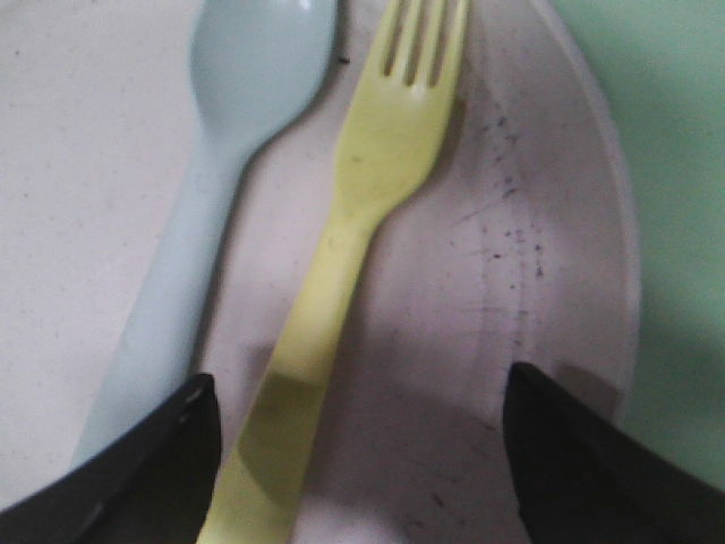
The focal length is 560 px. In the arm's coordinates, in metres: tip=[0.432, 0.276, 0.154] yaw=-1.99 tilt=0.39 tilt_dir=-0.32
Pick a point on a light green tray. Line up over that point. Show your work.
Light green tray: at (655, 51)
Spot straight below the gripper: (376, 390)
Offset right in the image ≈ 0.073 m
Offset up in the image ≈ 0.083 m
Image right, in the arm's axes = (cos(yaw), sin(yaw)) = (cos(-1.99), sin(-1.99)) = (-0.407, -0.913)
Image up, in the arm's axes = (-sin(yaw), cos(yaw)) = (0.913, -0.407)
Move = offset right × image right + offset up × image up = 0.073 × (-0.407, -0.913) + 0.083 × (0.913, -0.407) = (0.046, -0.100) m
Target = tip + move = (0.432, 0.276) + (0.046, -0.100) = (0.478, 0.176) m
Distance to move = √(0.046² + (-0.100)²) = 0.110 m
Lined up before the move (within 0.02 m)? 0.110 ≥ 0.02, so no
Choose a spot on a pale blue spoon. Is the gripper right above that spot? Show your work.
Pale blue spoon: at (261, 51)
Spot straight below the gripper: (376, 390)
Offset right in the image ≈ -0.024 m
Offset up in the image ≈ 0.080 m
Image right, in the arm's axes = (cos(yaw), sin(yaw)) = (cos(-1.99), sin(-1.99)) = (-0.407, -0.913)
Image up, in the arm's axes = (-sin(yaw), cos(yaw)) = (0.913, -0.407)
Move = offset right × image right + offset up × image up = -0.024 × (-0.407, -0.913) + 0.080 × (0.913, -0.407) = (0.083, -0.011) m
Target = tip + move = (0.432, 0.276) + (0.083, -0.011) = (0.515, 0.265) m
Distance to move = √(0.083² + (-0.011)²) = 0.084 m
Lined up (within 0.02 m)? 0.084 ≥ 0.02, so no
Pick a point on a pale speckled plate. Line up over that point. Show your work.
Pale speckled plate: at (506, 263)
Spot straight below the gripper: (376, 390)
Offset right in the image ≈ 0.034 m
Offset up in the image ≈ 0.030 m
Image right, in the arm's axes = (cos(yaw), sin(yaw)) = (cos(-1.99), sin(-1.99)) = (-0.407, -0.913)
Image up, in the arm's axes = (-sin(yaw), cos(yaw)) = (0.913, -0.407)
Move = offset right × image right + offset up × image up = 0.034 × (-0.407, -0.913) + 0.030 × (0.913, -0.407) = (0.014, -0.043) m
Target = tip + move = (0.432, 0.276) + (0.014, -0.043) = (0.446, 0.233) m
Distance to move = √(0.014² + (-0.043)²) = 0.045 m
Lined up before the move (within 0.02 m)? 0.045 ≥ 0.02, so no
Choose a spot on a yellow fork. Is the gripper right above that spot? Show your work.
Yellow fork: at (397, 124)
Spot straight below the gripper: (376, 390)
Offset right in the image ≈ 0.007 m
Offset up in the image ≈ 0.062 m
Image right, in the arm's axes = (cos(yaw), sin(yaw)) = (cos(-1.99), sin(-1.99)) = (-0.407, -0.913)
Image up, in the arm's axes = (-sin(yaw), cos(yaw)) = (0.913, -0.407)
Move = offset right × image right + offset up × image up = 0.007 × (-0.407, -0.913) + 0.062 × (0.913, -0.407) = (0.054, -0.032) m
Target = tip + move = (0.432, 0.276) + (0.054, -0.032) = (0.486, 0.244) m
Distance to move = √(0.054² + (-0.032)²) = 0.063 m
Lined up (within 0.02 m)? 0.063 ≥ 0.02, so no
